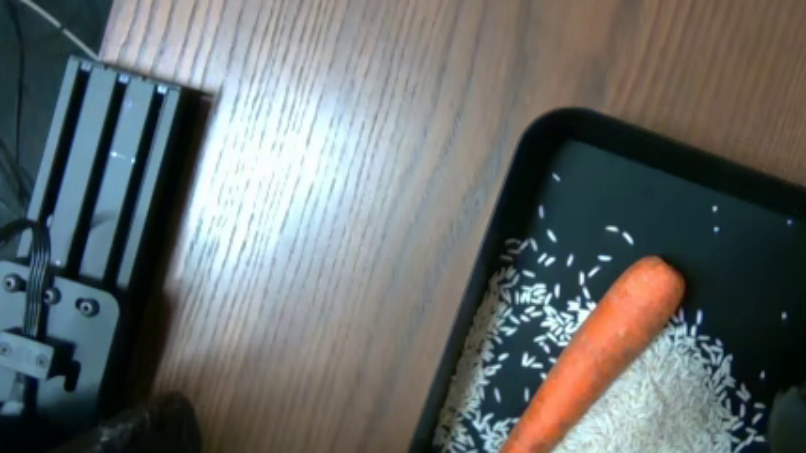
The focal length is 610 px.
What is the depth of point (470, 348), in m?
0.308
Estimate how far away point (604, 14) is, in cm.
30.2
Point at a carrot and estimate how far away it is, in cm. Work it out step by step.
Pixel: (624, 324)
Edge pixels: (560, 356), (604, 391)
Size in the image = sqrt((604 - 560)**2 + (391 - 356)**2) = 56 px
Physical size ~ 2.7 cm
Distance from the camera = focal length * physical size / size in the image = 610 * 2.7 / 56 = 29.4 cm
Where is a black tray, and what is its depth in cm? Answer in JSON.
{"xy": [778, 250], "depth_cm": 29.8}
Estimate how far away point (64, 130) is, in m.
0.295
